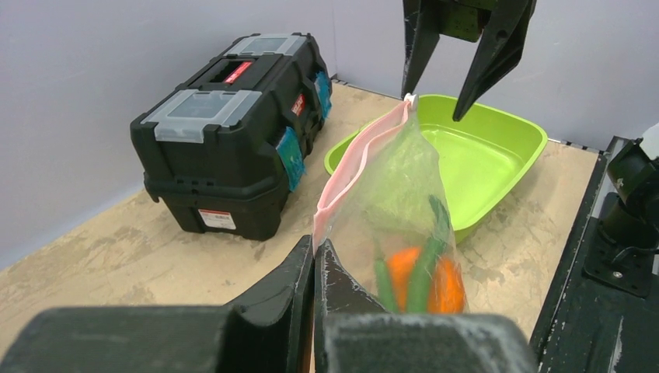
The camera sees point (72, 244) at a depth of five hundred eighty-one millimetres.
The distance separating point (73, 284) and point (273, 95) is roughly four hundred twenty-eight millimetres.
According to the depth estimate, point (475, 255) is four hundred ninety-nine millimetres from the camera.
